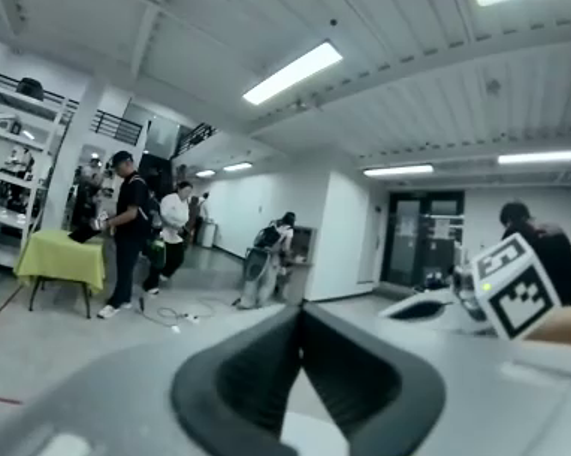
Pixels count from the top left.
**Question:** Point <223, 26> — depth? [meters] A rough figure will do.
**Answer:** 1.7

**Question:** Say which is more distant from the camera: point <462, 205> or point <395, 20>.
**Answer:** point <462, 205>

**Question:** point <260, 257> vs point <365, 228>, which is further away
**Answer:** point <365, 228>

**Question:** depth of point <129, 85>
[meters] A rough figure will do.
**Answer:** 2.5

**Question:** For this image, determine the depth of point <150, 292>. [meters] A rough figure will do.
**Answer:** 2.9

**Question:** I'm wondering how far point <150, 292> is from point <365, 228>. [meters] A rough figure will do.
**Answer:** 4.4

**Question:** Please determine how far apart point <223, 26> and point <462, 205> are. [meters] A rough figure will do.
**Answer:** 5.8

